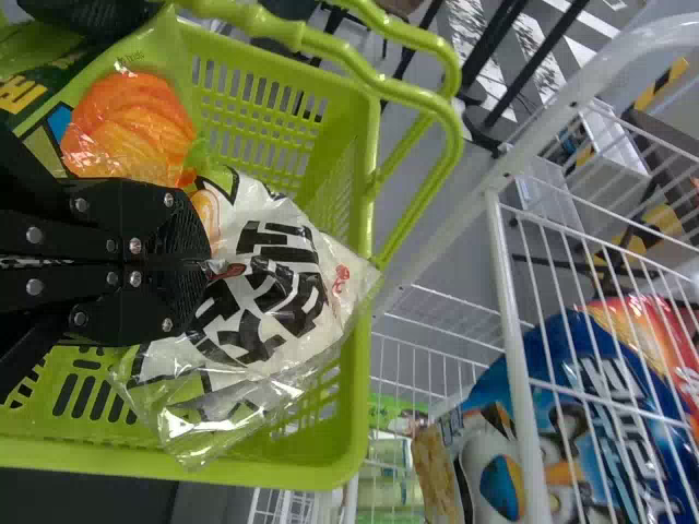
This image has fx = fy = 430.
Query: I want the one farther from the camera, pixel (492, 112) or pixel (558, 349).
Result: pixel (492, 112)
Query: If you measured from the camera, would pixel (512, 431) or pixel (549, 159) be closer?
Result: pixel (512, 431)
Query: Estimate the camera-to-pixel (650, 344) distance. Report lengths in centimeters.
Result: 38.2 centimetres
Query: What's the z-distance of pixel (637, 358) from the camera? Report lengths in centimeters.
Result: 37.3 centimetres
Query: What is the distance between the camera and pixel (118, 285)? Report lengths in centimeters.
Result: 12.9 centimetres
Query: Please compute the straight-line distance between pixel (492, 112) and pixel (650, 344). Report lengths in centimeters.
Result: 236.1 centimetres
